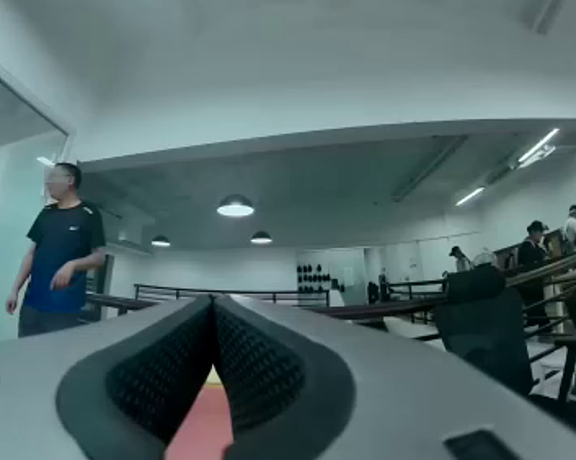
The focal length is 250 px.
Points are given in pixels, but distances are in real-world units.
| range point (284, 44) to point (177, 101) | 112 centimeters. |
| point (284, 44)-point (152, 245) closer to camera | Point (284, 44). |
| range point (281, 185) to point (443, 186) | 363 centimeters. |
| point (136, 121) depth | 175 centimeters. |
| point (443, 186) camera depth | 534 centimeters. |
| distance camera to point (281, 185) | 477 centimeters. |
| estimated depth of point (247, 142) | 172 centimeters. |
